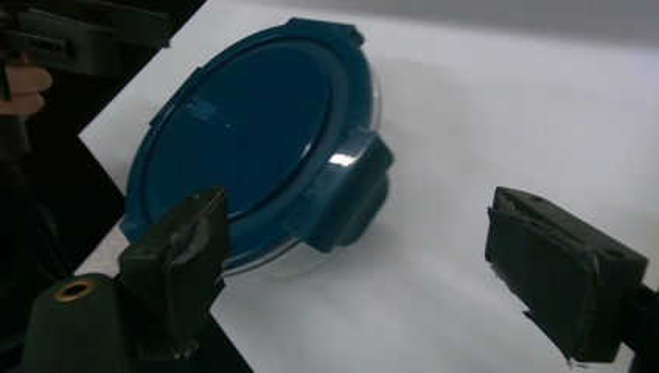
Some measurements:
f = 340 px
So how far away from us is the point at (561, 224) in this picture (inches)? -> 2.9 in
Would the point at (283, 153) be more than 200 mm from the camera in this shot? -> no
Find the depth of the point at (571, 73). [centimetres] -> 17.9 cm
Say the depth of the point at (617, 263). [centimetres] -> 6.1 cm
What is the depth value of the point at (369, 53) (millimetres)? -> 256 mm
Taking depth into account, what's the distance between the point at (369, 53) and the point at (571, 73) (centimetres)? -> 13.1 cm
